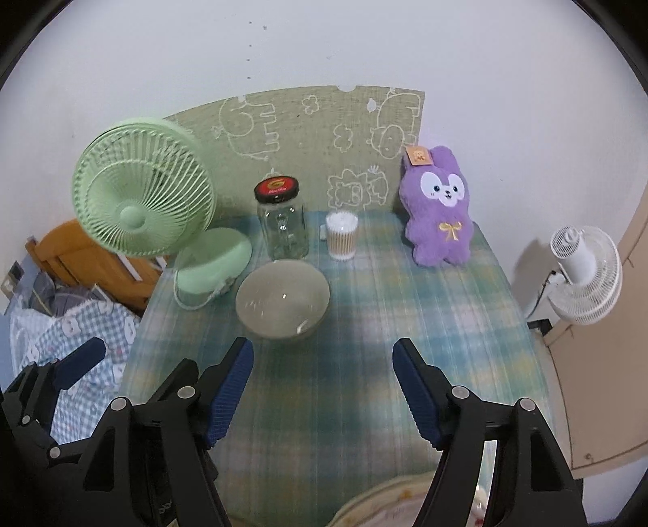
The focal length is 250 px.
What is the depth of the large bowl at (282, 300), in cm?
33.0
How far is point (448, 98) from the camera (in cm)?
32.1
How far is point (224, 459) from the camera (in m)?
0.237
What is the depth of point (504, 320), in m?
0.338
